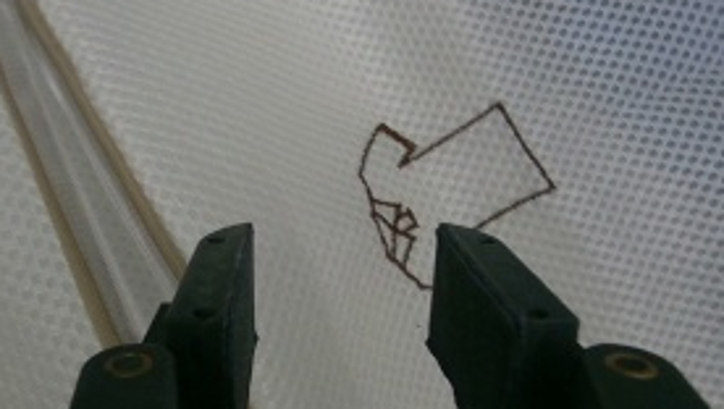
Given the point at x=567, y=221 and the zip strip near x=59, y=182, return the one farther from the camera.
the point at x=567, y=221
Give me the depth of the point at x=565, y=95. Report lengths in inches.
7.8in
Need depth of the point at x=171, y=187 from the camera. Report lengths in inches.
6.5in
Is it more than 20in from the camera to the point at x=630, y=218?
no
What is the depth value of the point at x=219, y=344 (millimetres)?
72mm
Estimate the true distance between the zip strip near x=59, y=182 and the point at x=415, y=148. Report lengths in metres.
0.112m
